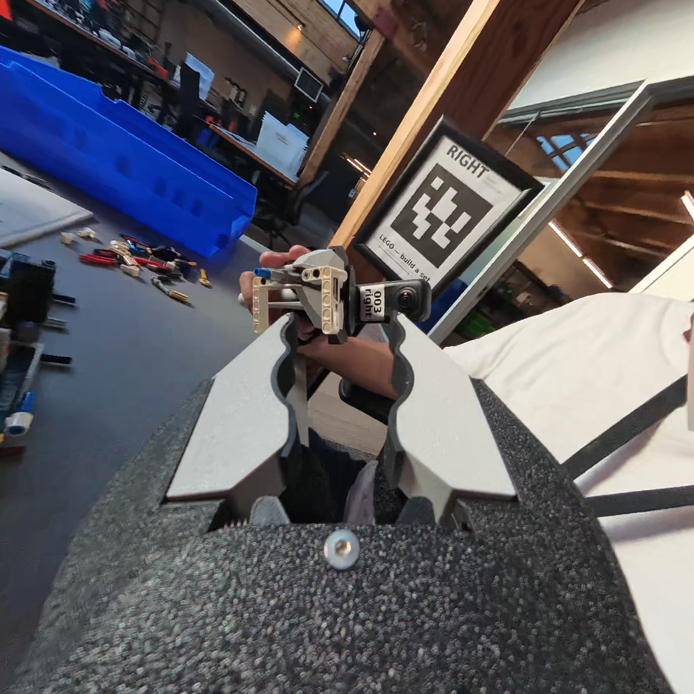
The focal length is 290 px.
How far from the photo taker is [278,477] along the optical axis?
6.9 centimetres

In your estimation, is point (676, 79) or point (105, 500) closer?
point (105, 500)

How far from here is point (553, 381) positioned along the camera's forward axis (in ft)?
1.128

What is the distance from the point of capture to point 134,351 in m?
0.240

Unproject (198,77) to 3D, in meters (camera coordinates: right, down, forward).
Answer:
(-1.354, -2.450, 2.651)

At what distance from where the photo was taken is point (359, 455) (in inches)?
56.82

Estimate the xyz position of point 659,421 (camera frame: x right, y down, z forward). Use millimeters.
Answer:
(274, 65, 255)

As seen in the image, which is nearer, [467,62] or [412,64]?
[467,62]

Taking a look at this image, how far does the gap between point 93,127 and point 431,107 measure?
67.9 centimetres

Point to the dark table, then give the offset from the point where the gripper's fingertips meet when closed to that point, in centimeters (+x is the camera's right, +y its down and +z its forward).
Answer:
[124, 368], offset (-17.1, 3.1, 7.0)

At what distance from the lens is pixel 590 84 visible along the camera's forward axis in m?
2.105

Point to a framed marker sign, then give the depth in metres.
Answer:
(443,214), 0.604 metres

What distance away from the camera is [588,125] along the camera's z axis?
3.156 m

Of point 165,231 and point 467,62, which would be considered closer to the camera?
point 165,231

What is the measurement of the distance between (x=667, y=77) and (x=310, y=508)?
9.209 feet

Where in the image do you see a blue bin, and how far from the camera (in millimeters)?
[112,150], 363 millimeters

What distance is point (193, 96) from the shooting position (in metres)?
2.612

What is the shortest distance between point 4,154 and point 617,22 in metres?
3.651

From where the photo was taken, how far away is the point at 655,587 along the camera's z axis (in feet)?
0.656

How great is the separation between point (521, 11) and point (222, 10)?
7149 millimetres
